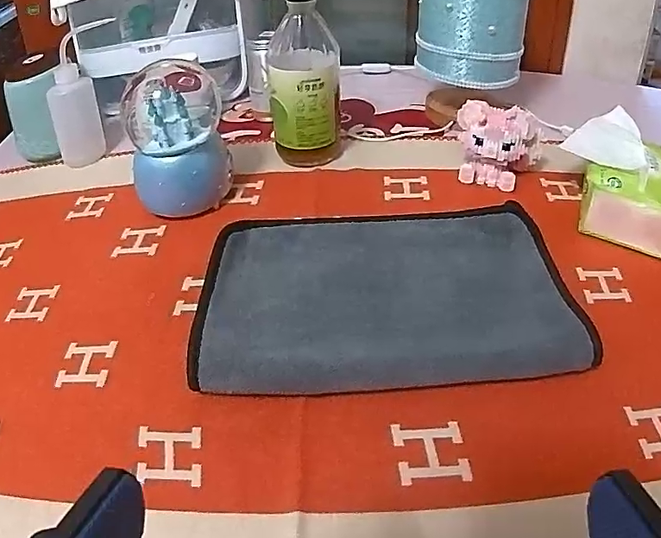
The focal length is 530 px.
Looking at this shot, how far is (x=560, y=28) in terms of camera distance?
767mm

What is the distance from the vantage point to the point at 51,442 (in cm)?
33.4

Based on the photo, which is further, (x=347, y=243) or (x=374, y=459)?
(x=347, y=243)

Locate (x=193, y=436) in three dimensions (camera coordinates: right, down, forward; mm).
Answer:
(-94, 111, 339)

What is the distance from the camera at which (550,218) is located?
50.3 cm

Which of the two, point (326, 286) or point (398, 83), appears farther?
point (398, 83)

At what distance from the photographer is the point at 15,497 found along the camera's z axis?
0.300m

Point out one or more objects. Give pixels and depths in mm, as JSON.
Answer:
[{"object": "green tissue pack", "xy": [632, 201], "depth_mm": 436}, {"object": "blue snow globe", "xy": [180, 145], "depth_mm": 483}, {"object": "orange H-patterned tablecloth", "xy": [19, 421], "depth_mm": 348}]

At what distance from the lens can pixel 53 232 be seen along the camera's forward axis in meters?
0.521

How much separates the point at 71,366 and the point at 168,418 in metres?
0.106

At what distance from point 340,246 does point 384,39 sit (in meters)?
0.543

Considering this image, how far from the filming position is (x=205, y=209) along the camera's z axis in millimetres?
518

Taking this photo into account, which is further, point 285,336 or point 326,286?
point 326,286

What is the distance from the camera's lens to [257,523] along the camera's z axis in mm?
291

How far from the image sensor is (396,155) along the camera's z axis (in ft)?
1.948

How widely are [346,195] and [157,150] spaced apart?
7.59 inches

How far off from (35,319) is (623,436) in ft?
1.612

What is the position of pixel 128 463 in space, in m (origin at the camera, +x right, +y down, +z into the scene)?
(-0.139, 0.128, 0.324)
